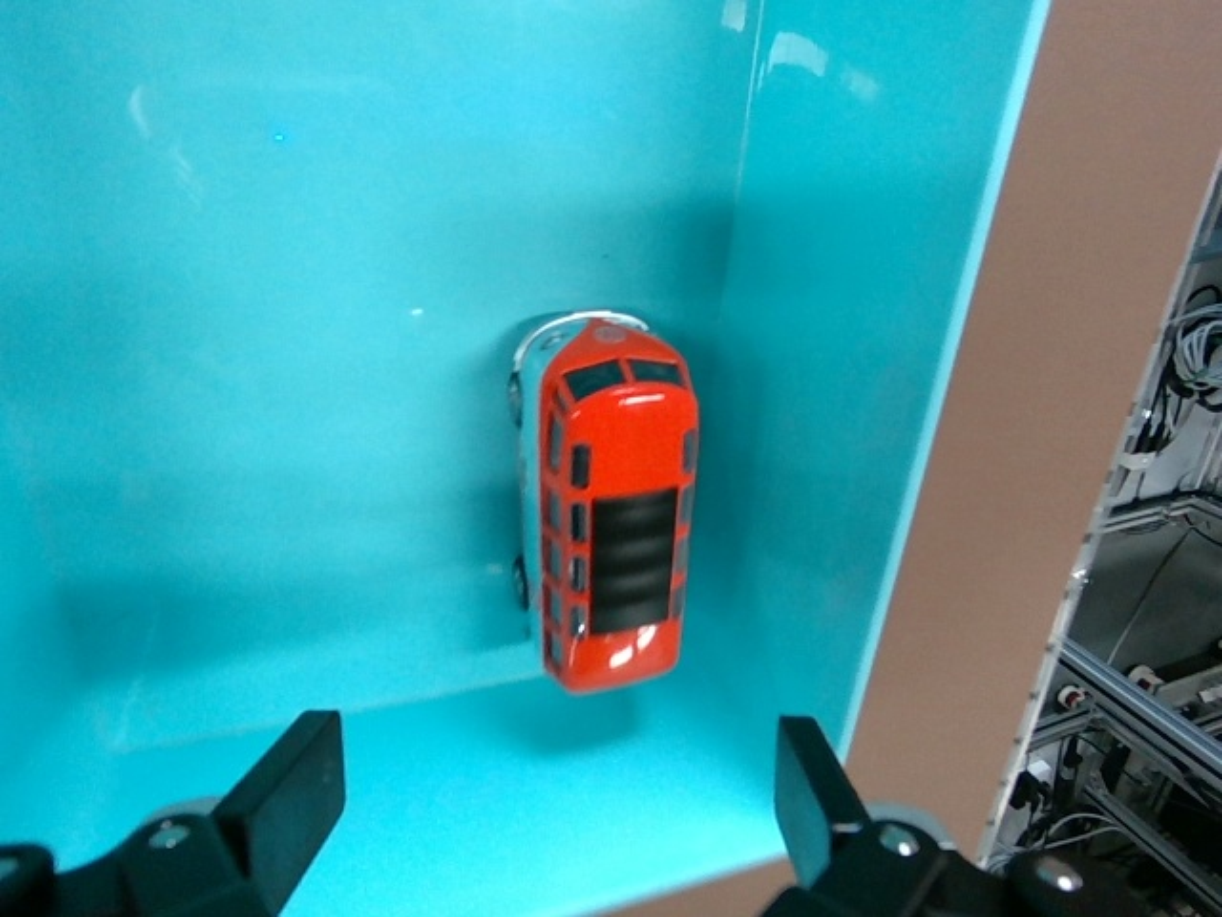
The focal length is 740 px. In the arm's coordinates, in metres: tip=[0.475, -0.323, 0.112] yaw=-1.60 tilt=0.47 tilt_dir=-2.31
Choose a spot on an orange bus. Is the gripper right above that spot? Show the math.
Orange bus: pixel (615, 499)
Going straight down, the gripper lands at: (464, 508)
Gap right in the picture ≈ 0.036 m
Gap up in the picture ≈ 0.022 m
Picture right, in the arm's axes = (cos(yaw), sin(yaw)) = (cos(-1.60), sin(-1.60)) = (-0.029, -1.000)
Picture up, in the arm's axes = (-sin(yaw), cos(yaw)) = (1.000, -0.029)
Move = gap right · picture right + gap up · picture up = 0.036 · (-0.029, -1.000) + 0.022 · (1.000, -0.029) = (0.021, -0.037) m
Target = tip + move = (0.475, -0.323) + (0.021, -0.037) = (0.496, -0.360) m
Distance to move = √(0.021² + (-0.037)²) = 0.043 m
Lined up (within 0.02 m)? 0.043 ≥ 0.02, so no
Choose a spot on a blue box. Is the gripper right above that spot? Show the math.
Blue box: pixel (823, 289)
Going straight down, the gripper lands at: (464, 508)
Gap right in the picture ≈ 0.103 m
Gap up in the picture ≈ 0.079 m
Picture right, in the arm's axes = (cos(yaw), sin(yaw)) = (cos(-1.60), sin(-1.60)) = (-0.029, -1.000)
Picture up, in the arm's axes = (-sin(yaw), cos(yaw)) = (1.000, -0.029)
Move = gap right · picture right + gap up · picture up = 0.103 · (-0.029, -1.000) + 0.079 · (1.000, -0.029) = (0.076, -0.105) m
Target = tip + move = (0.475, -0.323) + (0.076, -0.105) = (0.551, -0.428) m
Distance to move = √(0.076² + (-0.105)²) = 0.130 m
Lined up (within 0.02 m)? 0.130 ≥ 0.02, so no
